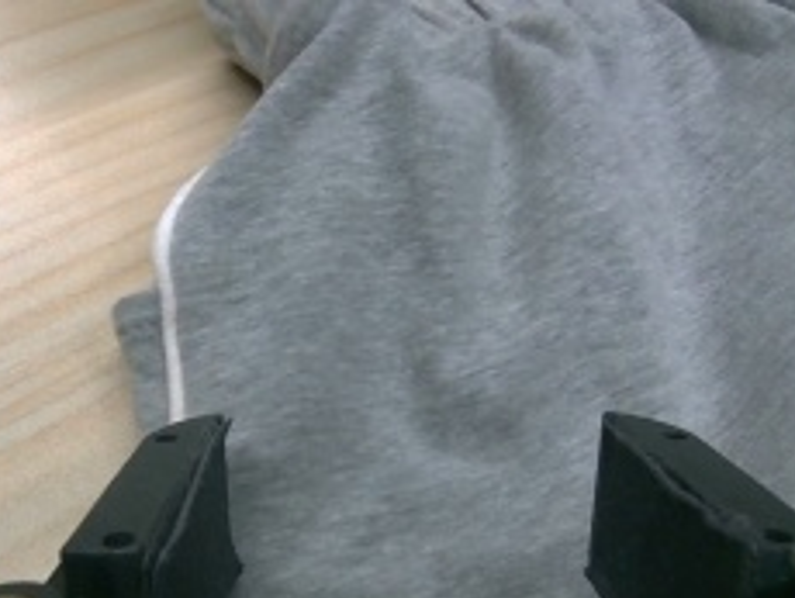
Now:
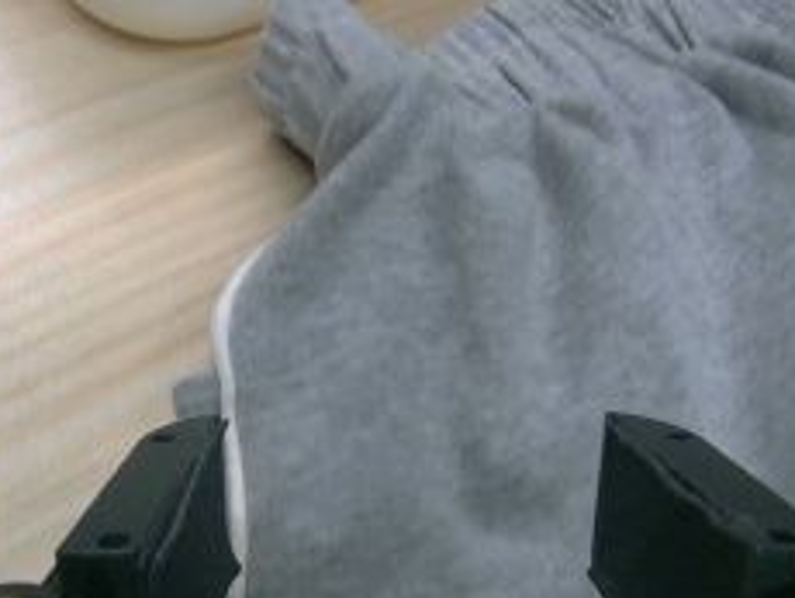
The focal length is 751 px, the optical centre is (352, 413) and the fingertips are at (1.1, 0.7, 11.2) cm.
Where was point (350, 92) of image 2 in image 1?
[295, 2]
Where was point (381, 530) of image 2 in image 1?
[327, 447]
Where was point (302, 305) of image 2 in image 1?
[246, 220]
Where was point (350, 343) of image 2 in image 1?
[296, 257]
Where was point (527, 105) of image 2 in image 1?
[485, 24]
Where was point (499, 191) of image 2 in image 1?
[451, 102]
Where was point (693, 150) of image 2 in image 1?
[658, 72]
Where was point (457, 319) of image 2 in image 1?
[408, 234]
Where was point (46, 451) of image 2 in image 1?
out of view
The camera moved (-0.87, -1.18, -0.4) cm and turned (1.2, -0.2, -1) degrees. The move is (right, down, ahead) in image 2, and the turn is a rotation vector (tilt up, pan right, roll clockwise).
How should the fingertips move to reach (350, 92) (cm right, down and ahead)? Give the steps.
In image 1: (295, 2)
Lens distortion: small
Corrected for the turn = (295, 2) rotated by (-1.2, 0.2, 1) degrees = (305, 21)
Shift in y = 21 - 92 = -71 px
Pixels from centre = 21 - 413 = -392 px
Depth = (focal length * move down - pixels from centre * move ahead) / shift = (751 * (-1.18) - (-392) * (-0.4)) / (-71) = (-886.18 - 156.8) / (-71) = -1042.98 / (-71) = 14.7 cm
Right of the camera = (x - centre x) * depth / focal length = (350 - 352) * 14.7 / 751 = 0.0 cm
Down from the camera = (y - centre y) * depth / focal length = (92 - 413) * 14.7 / 751 = -6.3 cm
Offset = (right, down, depth) - fingertips = (0.0, -6.3, 14.7) - (1.1, 0.7, 11.2) = (-1.1, -7.0, 3.5) cm
Between the fingers? no
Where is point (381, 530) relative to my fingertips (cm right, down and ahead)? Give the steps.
In image 1: (327, 447)
Lens distortion: small
Corrected for the turn = (327, 447) rotated by (-1.2, 0.2, 1) degrees = (329, 462)
Shift in y = 462 - 530 = -68 px
Pixels from centre = 462 - 413 = 49 px
Depth = (focal length * move down - pixels from centre * move ahead) / shift = (751 * (-1.18) - 49 * (-0.4)) / (-68) = (-886.18 - (-19.6)) / (-68) = -866.58 / (-68) = 12.7 cm
Right of the camera = (x - centre x) * depth / focal length = (381 - 352) * 12.7 / 751 = 0.5 cm
Down from the camera = (y - centre y) * depth / focal length = (530 - 413) * 12.7 / 751 = 2.0 cm
Offset = (right, down, depth) - fingertips = (0.5, 2.0, 12.7) - (1.1, 0.7, 11.2) = (-0.6, 1.3, 1.5) cm
Between the fingers? maybe
